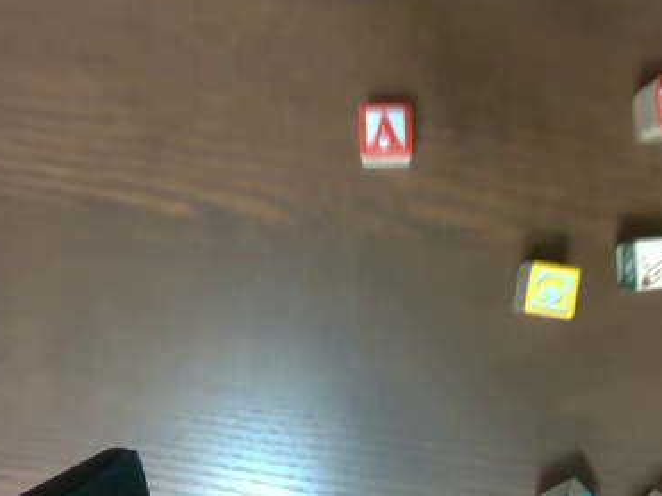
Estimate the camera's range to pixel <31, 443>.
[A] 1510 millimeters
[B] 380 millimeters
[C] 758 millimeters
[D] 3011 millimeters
B
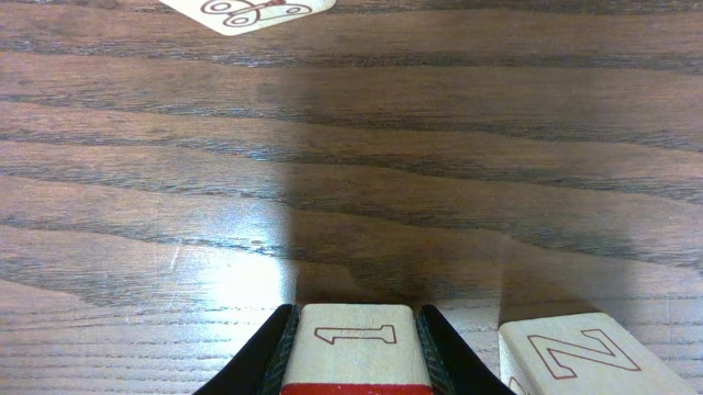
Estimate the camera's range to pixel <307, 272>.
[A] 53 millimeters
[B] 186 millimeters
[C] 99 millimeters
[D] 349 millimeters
C
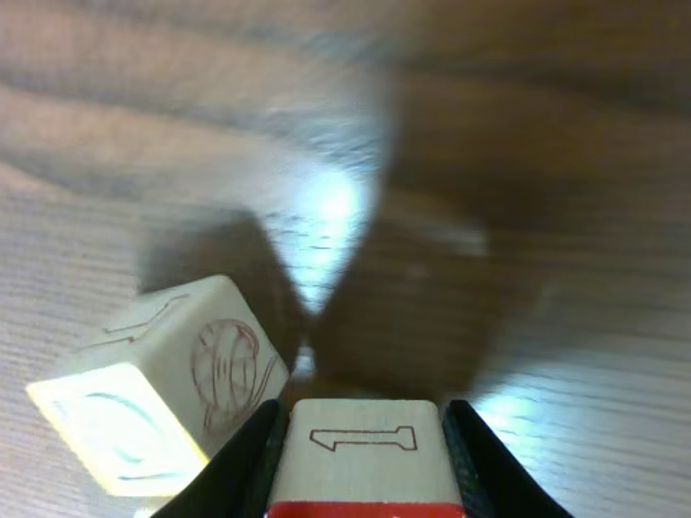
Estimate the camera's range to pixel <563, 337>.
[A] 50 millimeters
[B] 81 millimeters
B
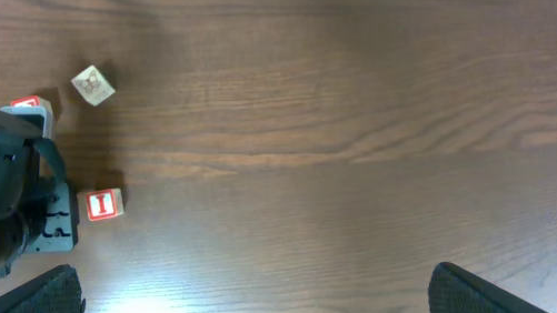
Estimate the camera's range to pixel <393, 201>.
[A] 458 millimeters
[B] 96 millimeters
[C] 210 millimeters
A
